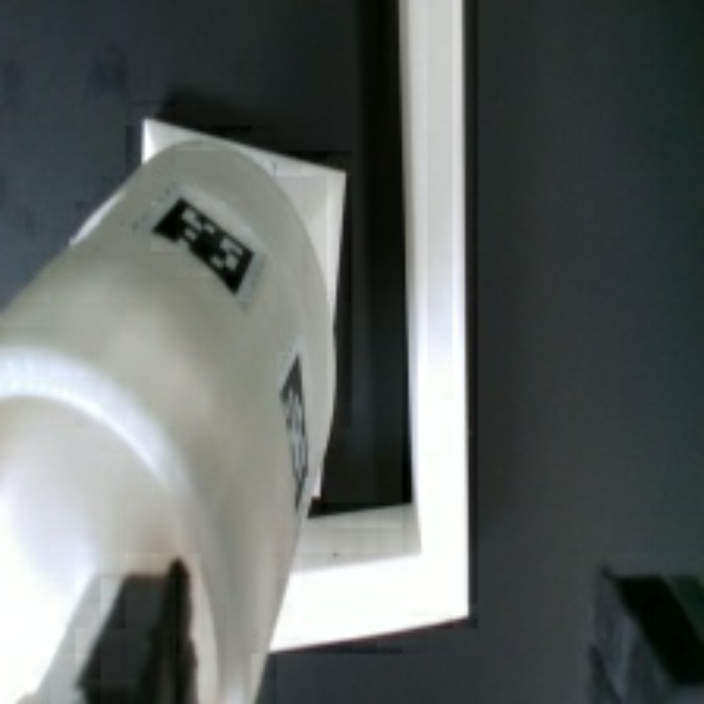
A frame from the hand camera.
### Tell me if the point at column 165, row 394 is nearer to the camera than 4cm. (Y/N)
N

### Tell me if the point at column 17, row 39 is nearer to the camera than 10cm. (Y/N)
N

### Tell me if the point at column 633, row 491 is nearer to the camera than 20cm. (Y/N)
N

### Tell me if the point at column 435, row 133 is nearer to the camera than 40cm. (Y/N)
Y

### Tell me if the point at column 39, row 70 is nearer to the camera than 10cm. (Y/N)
N

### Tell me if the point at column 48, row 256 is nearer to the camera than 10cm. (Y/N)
N

